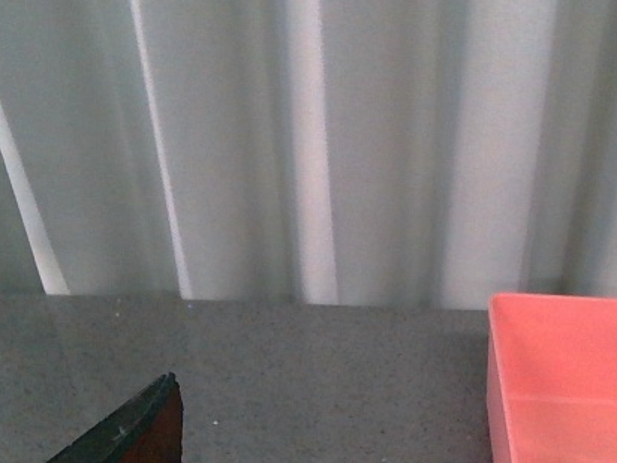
> Give me the direct distance from the point at column 18, row 65 to the point at column 30, row 210. Measure in cm. Leave out the unit.
15.2
> Give me the direct distance from the point at column 163, row 243 to the point at column 509, row 72. Measure in cm. Leave out the unit.
41.8
> Give me the direct distance from the point at column 351, row 453 to the point at column 87, row 17. Measure in cm. Leave out the unit.
47.6
